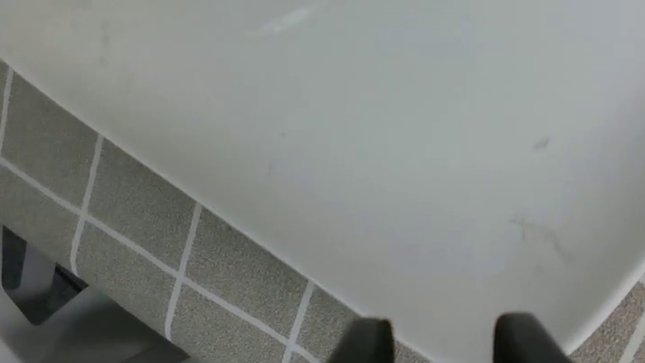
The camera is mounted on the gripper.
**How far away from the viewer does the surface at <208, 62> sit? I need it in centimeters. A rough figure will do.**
27 centimeters

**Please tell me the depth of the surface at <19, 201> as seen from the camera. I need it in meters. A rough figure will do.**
0.34 meters

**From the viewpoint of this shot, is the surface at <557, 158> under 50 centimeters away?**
Yep

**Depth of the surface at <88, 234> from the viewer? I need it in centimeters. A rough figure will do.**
32 centimeters

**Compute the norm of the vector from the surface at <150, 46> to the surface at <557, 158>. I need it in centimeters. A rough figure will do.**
15 centimeters

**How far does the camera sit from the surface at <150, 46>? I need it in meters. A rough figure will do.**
0.29 meters

